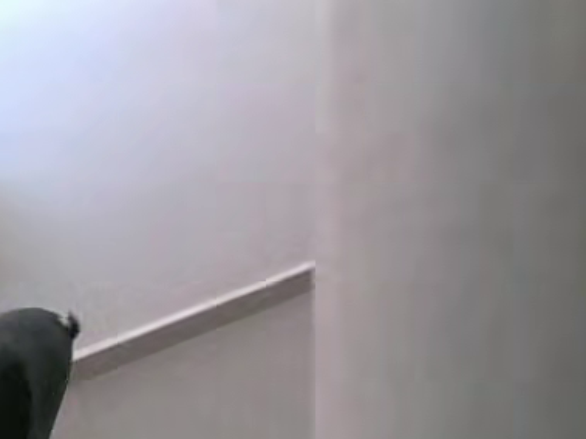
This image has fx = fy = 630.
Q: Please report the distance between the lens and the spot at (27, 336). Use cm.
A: Somewhere near 7.9 centimeters.
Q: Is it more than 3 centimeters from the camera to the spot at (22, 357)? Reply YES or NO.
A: YES
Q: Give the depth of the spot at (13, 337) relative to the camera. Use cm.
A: Somewhere near 7.7 centimeters.
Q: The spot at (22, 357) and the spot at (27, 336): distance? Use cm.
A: They're about 0.5 centimeters apart.
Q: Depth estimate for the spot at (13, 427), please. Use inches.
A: It's 2.8 inches away.
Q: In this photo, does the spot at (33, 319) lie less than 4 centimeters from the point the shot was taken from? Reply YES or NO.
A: NO
